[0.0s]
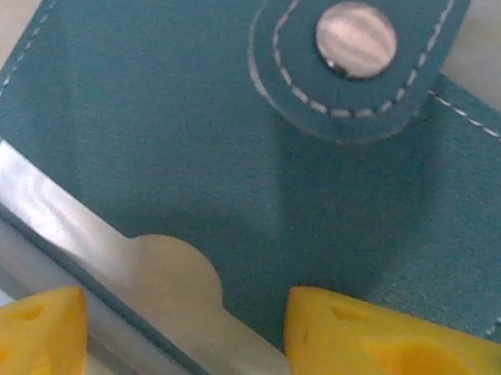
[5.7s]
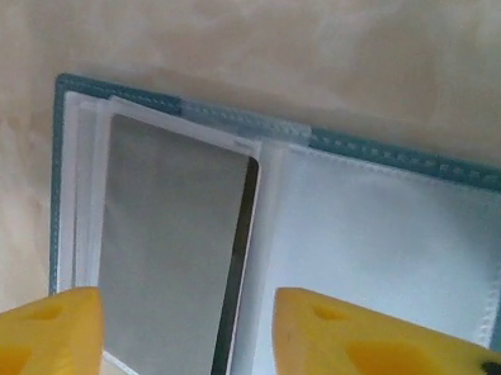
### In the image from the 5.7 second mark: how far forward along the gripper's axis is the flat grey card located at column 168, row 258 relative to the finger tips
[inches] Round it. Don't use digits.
Two inches.

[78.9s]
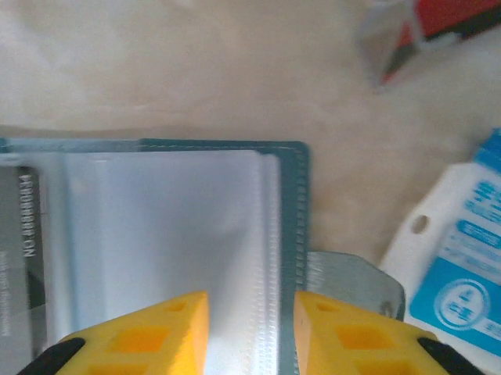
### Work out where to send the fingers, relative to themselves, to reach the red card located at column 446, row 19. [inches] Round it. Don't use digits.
Two inches to the right; three inches up; one inch forward.

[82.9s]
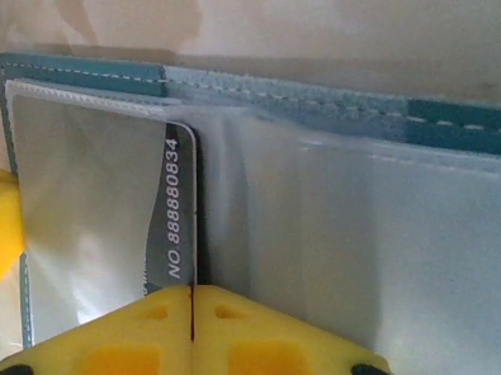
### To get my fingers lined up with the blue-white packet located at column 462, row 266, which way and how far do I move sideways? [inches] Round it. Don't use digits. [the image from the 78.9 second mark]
Three inches to the right.

